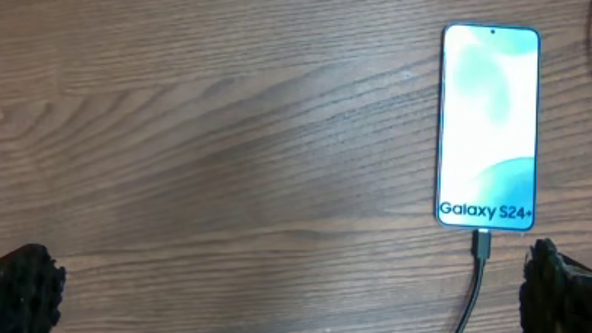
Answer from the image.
To be in line with the phone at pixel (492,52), the fingertips should slide 15.4 cm to the right.
For the fingertips to be even with the phone, the arm must advance 29.3 cm.
